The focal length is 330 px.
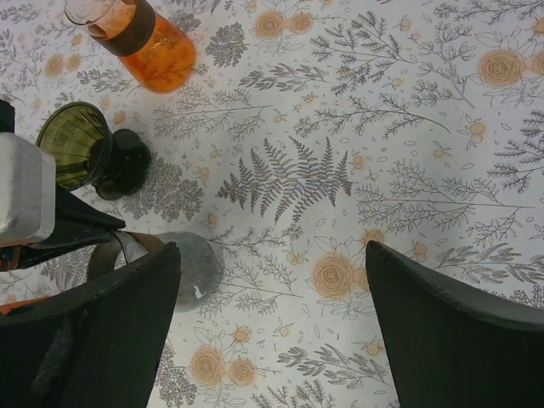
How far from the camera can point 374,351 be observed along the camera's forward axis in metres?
0.319

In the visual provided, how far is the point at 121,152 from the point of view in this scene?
0.408 metres

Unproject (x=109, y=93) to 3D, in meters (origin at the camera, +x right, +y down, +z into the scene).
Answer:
(-0.240, -0.164, 0.477)

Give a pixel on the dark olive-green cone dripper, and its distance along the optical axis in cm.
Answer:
[75,136], 40.8 cm

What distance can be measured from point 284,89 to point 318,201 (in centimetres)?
14.2

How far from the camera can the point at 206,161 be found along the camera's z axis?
409 mm

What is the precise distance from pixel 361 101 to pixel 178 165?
23.2 cm

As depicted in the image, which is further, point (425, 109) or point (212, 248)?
point (212, 248)

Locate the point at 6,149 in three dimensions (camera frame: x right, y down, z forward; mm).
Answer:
(-104, -23, 128)

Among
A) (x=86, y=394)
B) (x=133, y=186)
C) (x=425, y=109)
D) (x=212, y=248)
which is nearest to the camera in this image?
(x=86, y=394)

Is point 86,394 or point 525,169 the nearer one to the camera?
point 86,394

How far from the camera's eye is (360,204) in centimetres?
34.5

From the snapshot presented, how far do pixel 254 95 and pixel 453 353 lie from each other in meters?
0.375

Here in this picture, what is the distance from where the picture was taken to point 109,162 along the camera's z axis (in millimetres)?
377

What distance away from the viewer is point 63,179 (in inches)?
15.29

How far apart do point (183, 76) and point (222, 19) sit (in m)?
0.093

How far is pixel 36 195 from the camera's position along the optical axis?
0.450ft

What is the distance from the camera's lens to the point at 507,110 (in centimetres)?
31.7
